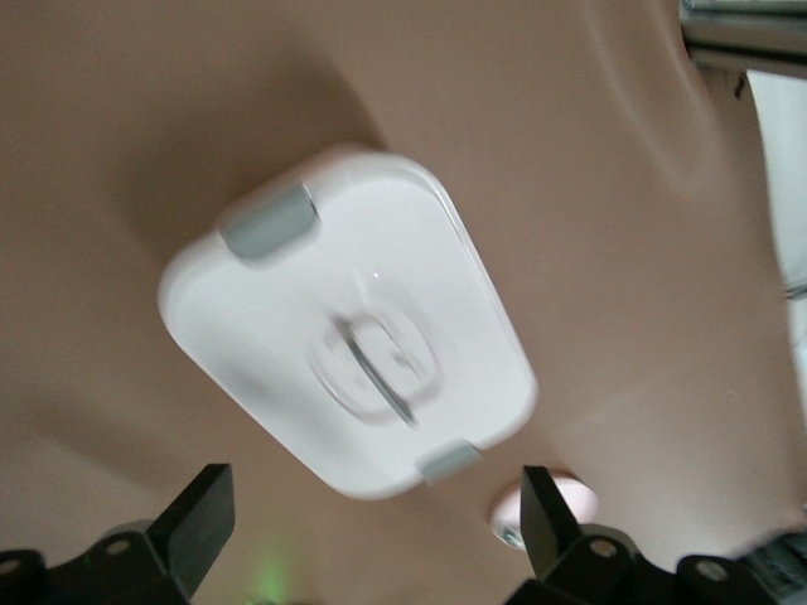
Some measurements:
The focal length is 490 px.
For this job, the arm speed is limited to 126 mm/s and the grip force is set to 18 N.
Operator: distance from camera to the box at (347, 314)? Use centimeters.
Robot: ~38.9 cm
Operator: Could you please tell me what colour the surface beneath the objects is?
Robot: Brownish tan
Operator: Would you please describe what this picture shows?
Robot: A blurry view from above shows a lidded container with clips resting on a plain surface, with a small round object nearby and dark gripper fingers at the bottom edge.
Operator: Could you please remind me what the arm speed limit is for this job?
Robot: 126 mm/s
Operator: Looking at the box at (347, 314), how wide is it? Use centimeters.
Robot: ~23.7 cm
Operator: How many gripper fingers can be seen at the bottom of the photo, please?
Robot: There are two gripper fingers.
